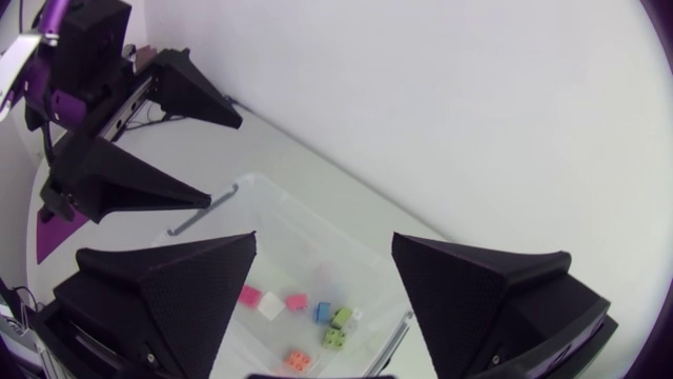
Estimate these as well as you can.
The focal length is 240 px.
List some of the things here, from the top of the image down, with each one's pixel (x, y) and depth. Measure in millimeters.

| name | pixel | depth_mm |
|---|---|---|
| clear plastic bin | [298, 251] | 347 |
| pink toy block | [249, 296] | 342 |
| pink toy block | [299, 301] | 339 |
| white toy block | [269, 305] | 355 |
| blue toy block | [322, 312] | 330 |
| green toy block | [342, 317] | 320 |
| green toy block | [334, 339] | 303 |
| orange toy block | [300, 362] | 273 |

